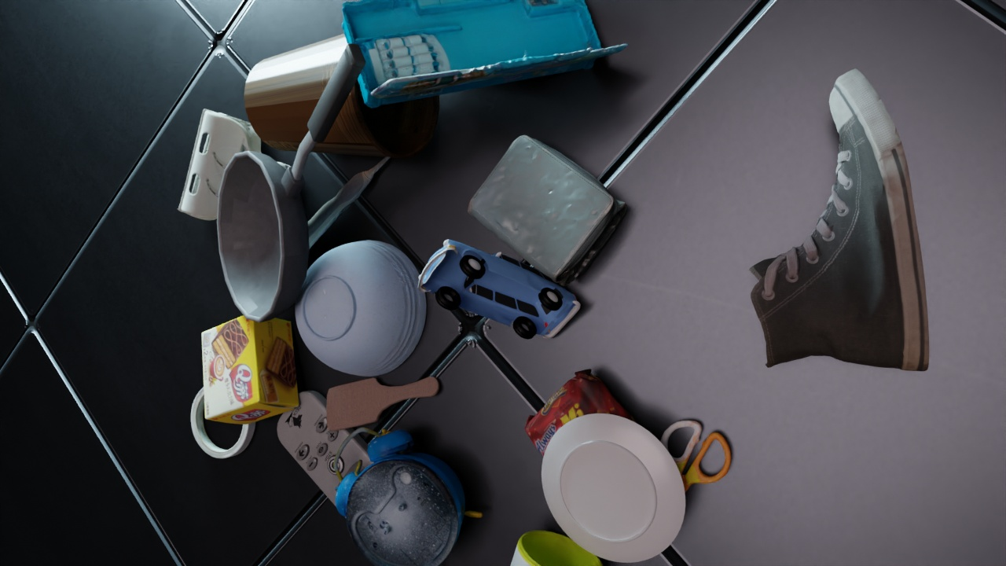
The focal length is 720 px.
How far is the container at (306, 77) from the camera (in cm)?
75.0
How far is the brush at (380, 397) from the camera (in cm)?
77.6
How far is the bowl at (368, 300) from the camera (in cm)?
76.4
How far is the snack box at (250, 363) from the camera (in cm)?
81.5
